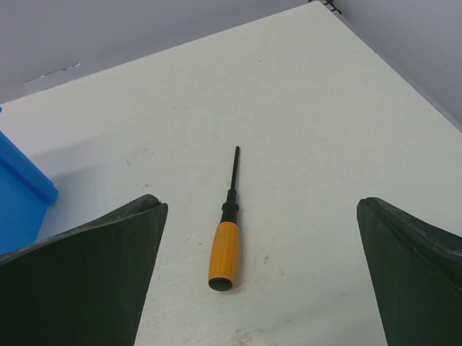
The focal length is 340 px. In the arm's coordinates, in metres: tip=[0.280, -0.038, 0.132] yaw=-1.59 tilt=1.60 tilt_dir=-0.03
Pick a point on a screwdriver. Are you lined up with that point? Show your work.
Screwdriver: at (224, 257)
Going straight down, the gripper lands at: (296, 307)
Gap right in the picture ≈ -0.052 m
Gap up in the picture ≈ 0.035 m
Picture right, in the arm's axes = (cos(yaw), sin(yaw)) = (cos(-1.59), sin(-1.59)) = (-0.019, -1.000)
Picture up, in the arm's axes = (-sin(yaw), cos(yaw)) = (1.000, -0.019)
Move = gap right * picture right + gap up * picture up = -0.052 * (-0.019, -1.000) + 0.035 * (1.000, -0.019) = (0.036, 0.051) m
Goal = tip + move = (0.280, -0.038) + (0.036, 0.051) = (0.316, 0.013) m
Length of the move = sqrt(0.036^2 + 0.051^2) = 0.062 m
Lined up (within 0.02 m)? 0.062 >= 0.02, so no
